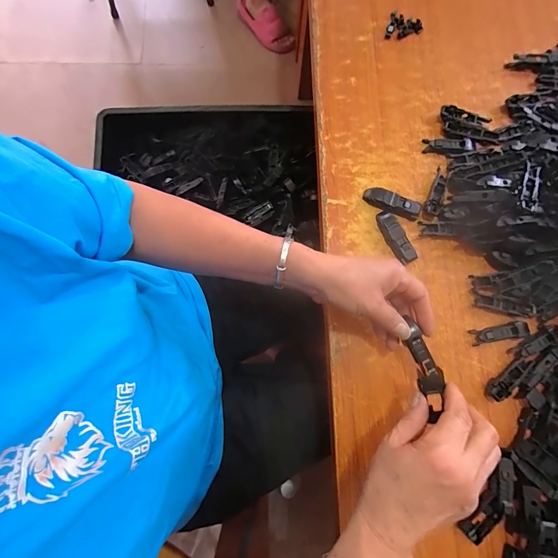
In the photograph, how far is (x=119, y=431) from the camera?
26.6cm

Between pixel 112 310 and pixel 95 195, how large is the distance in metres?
0.102

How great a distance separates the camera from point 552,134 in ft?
1.413

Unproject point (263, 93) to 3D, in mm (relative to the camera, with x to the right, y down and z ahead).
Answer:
(-55, -677, 1193)

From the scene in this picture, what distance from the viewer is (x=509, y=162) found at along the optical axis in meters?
0.407

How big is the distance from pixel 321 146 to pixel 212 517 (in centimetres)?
55.6

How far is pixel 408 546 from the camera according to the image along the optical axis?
26.1 cm

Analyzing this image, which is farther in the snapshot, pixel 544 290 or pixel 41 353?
pixel 544 290

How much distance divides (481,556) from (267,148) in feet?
2.601

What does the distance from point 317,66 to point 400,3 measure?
165 mm

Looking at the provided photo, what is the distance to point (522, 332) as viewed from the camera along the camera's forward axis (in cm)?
39.6

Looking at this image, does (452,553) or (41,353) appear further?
(452,553)

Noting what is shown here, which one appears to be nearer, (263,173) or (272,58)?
(263,173)

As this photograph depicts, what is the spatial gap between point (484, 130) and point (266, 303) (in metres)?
0.395

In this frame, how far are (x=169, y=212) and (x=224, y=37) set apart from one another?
3.694 ft

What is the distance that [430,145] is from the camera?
445 mm

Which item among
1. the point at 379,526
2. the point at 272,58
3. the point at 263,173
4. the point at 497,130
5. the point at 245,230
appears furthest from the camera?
the point at 272,58

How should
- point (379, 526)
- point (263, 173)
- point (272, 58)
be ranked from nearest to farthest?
1. point (379, 526)
2. point (263, 173)
3. point (272, 58)

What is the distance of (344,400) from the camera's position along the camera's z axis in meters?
0.387

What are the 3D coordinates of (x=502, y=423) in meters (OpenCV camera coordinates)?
(0.262, 0.169, 0.383)

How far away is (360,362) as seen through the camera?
15.52 inches

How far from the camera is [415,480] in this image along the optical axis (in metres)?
0.259

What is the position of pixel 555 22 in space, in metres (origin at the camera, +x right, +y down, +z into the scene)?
(0.424, -0.392, 0.500)
